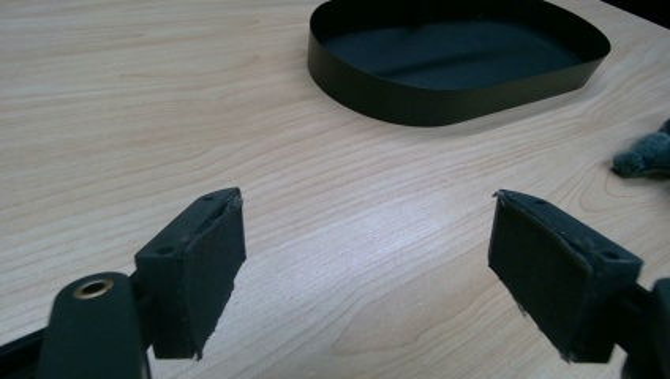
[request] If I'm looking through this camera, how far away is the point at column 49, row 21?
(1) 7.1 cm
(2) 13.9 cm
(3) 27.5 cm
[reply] 3
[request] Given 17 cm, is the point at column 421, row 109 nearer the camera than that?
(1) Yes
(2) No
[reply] 2
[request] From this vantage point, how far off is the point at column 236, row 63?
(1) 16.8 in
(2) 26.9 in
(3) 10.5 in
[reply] 3
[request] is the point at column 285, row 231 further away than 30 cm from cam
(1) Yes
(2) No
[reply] 2
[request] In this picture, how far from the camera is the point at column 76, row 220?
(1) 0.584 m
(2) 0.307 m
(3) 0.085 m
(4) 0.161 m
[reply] 4
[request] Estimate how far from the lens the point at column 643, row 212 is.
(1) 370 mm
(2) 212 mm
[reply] 2
